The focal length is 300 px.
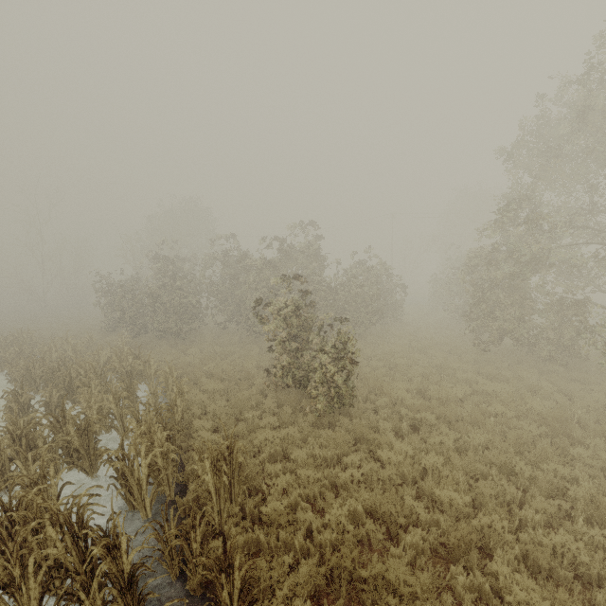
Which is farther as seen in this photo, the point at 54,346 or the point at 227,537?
the point at 54,346

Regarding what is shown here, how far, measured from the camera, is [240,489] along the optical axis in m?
5.89

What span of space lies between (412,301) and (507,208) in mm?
23415

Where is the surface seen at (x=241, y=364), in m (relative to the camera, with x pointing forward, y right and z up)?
(14.77, -2.98, -2.98)

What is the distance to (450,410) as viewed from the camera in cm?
892

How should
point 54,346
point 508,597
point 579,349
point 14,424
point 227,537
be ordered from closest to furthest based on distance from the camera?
point 508,597
point 227,537
point 14,424
point 579,349
point 54,346

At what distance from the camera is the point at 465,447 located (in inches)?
313

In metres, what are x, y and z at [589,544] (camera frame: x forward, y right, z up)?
(5.16, 4.88, -4.12)

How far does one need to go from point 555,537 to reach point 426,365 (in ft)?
29.5

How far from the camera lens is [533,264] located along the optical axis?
475 inches

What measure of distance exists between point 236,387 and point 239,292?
28.4 ft

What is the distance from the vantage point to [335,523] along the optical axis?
5.58m

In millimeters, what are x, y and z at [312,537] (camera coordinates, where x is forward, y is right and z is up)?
(5637, 185, -4360)

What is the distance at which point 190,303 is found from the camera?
1967cm

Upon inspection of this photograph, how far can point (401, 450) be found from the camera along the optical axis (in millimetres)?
7910

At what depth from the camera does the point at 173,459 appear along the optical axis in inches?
291

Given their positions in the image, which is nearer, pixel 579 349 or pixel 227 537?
pixel 227 537

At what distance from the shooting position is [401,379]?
12.4m

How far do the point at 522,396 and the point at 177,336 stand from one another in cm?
1780

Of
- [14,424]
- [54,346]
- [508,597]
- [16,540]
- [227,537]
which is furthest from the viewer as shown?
[54,346]

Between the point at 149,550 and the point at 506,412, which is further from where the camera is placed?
the point at 506,412

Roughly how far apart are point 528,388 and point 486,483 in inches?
236
